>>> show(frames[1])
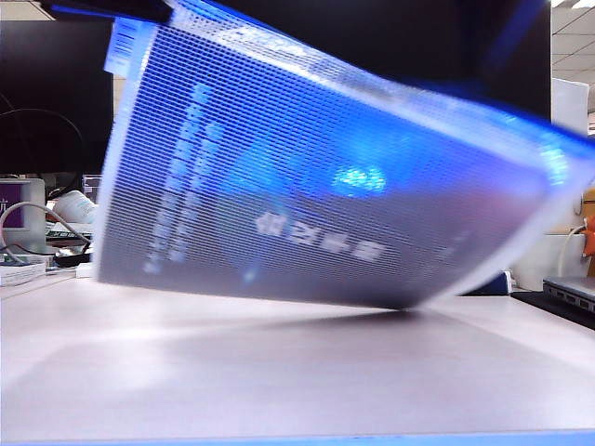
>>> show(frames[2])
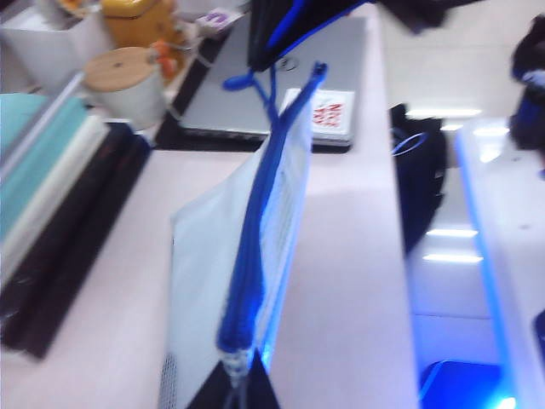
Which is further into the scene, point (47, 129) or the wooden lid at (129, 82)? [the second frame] wooden lid at (129, 82)
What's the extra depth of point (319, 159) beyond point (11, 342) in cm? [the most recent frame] 15.2
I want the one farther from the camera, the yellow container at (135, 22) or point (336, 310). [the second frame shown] yellow container at (135, 22)
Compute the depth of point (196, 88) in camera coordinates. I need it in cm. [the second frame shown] 59.5
